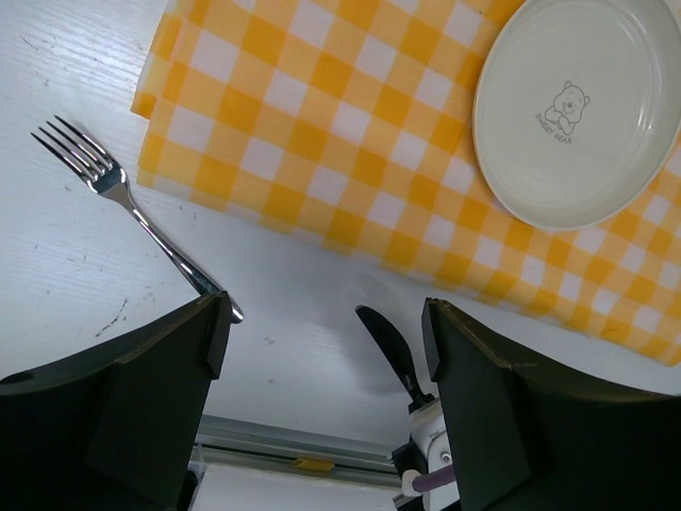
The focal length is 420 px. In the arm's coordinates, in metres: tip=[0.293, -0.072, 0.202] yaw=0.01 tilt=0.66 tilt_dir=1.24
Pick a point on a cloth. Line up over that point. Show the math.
Cloth: at (309, 119)
Where the gripper would land: (274, 220)
Offset right in the image ~ 0.027 m
Offset up in the image ~ 0.074 m
Image right, in the arm's axes = (cos(yaw), sin(yaw)) = (cos(0.01), sin(0.01)) = (1.000, 0.010)
Image up, in the arm's axes = (-sin(yaw), cos(yaw)) = (-0.010, 1.000)
Move = offset right * image right + offset up * image up = 0.027 * (1.000, 0.010) + 0.074 * (-0.010, 1.000) = (0.026, 0.074) m
Target = tip + move = (0.293, -0.072) + (0.026, 0.074) = (0.319, 0.002) m
Length of the move = sqrt(0.026**2 + 0.074**2) = 0.078 m
Lined up before the move (within 0.02 m)? 0.078 >= 0.02, so no
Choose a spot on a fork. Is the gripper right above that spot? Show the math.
Fork: at (83, 154)
Where the gripper would land: (274, 220)
Offset right in the image ~ -0.130 m
Offset up in the image ~ 0.049 m
Image right, in the arm's axes = (cos(yaw), sin(yaw)) = (cos(0.01), sin(0.01)) = (1.000, 0.010)
Image up, in the arm's axes = (-sin(yaw), cos(yaw)) = (-0.010, 1.000)
Move = offset right * image right + offset up * image up = -0.130 * (1.000, 0.010) + 0.049 * (-0.010, 1.000) = (-0.130, 0.048) m
Target = tip + move = (0.293, -0.072) + (-0.130, 0.048) = (0.163, -0.024) m
Length of the move = sqrt((-0.130)**2 + 0.048**2) = 0.139 m
Lined up (within 0.02 m)? 0.139 >= 0.02, so no
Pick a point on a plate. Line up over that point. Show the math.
Plate: at (578, 95)
Where the gripper would land: (274, 220)
Offset right in the image ~ 0.256 m
Offset up in the image ~ 0.099 m
Image right, in the arm's axes = (cos(yaw), sin(yaw)) = (cos(0.01), sin(0.01)) = (1.000, 0.010)
Image up, in the arm's axes = (-sin(yaw), cos(yaw)) = (-0.010, 1.000)
Move = offset right * image right + offset up * image up = 0.256 * (1.000, 0.010) + 0.099 * (-0.010, 1.000) = (0.255, 0.102) m
Target = tip + move = (0.293, -0.072) + (0.255, 0.102) = (0.548, 0.030) m
Length of the move = sqrt(0.255**2 + 0.102**2) = 0.275 m
Lined up before the move (within 0.02 m)? 0.275 >= 0.02, so no
